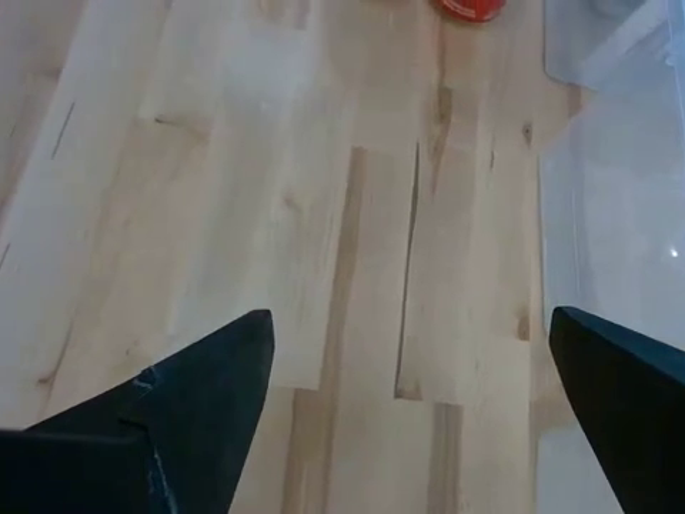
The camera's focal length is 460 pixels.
Prompt: closest to cam between the spot at pixel (64,380) and the spot at pixel (137,80)?
Response: The spot at pixel (64,380)

Prompt: Give me the range from the camera to the spot at pixel (283,114). Answer in millimetres.
Response: 304 millimetres

Prompt: How far away from the viewer does the spot at pixel (471,361) sit (millimetres)?
Response: 283 millimetres

Prompt: How much distance separates the camera from the spot at pixel (336,403) (millimetres)?
Response: 263 millimetres

Prompt: depth from camera for the spot at pixel (17,280)
Answer in millimetres.
Response: 252 millimetres

Prompt: Give the depth of the spot at pixel (438,367) relative to the camera. Answer in millimetres.
Response: 278 millimetres

